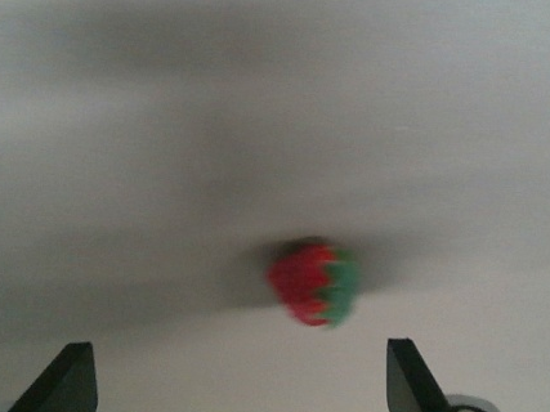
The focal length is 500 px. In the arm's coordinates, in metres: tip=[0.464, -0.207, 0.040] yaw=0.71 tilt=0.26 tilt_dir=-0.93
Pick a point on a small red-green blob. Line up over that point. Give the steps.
Small red-green blob: pixel (314, 280)
Where the gripper would land: (250, 289)
Gap right in the picture ≈ 0.025 m
Gap up in the picture ≈ 0.013 m
Picture right, in the arm's axes = (cos(yaw), sin(yaw)) = (cos(0.71), sin(0.71)) = (0.758, 0.652)
Picture up, in the arm's axes = (-sin(yaw), cos(yaw)) = (-0.652, 0.758)
Move = gap right × picture right + gap up × picture up = 0.025 × (0.758, 0.652) + 0.013 × (-0.652, 0.758) = (0.010, 0.026) m
Target = tip + move = (0.464, -0.207) + (0.010, 0.026) = (0.474, -0.181) m
Distance to move = √(0.010² + 0.026²) = 0.028 m
Lined up already (within 0.02 m)? 0.028 ≥ 0.02, so no
